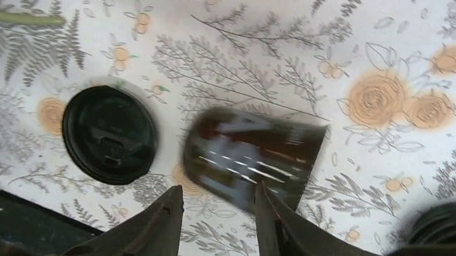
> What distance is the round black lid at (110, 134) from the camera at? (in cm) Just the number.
29.4
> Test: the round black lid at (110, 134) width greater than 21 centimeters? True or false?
false
